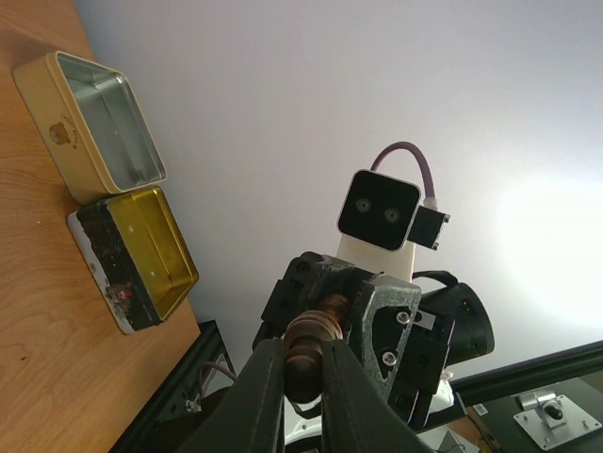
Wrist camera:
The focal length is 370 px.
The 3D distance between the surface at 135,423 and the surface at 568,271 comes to 0.807 m.
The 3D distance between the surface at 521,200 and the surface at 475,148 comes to 0.138 m.
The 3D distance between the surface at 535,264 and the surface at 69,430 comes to 0.799 m.
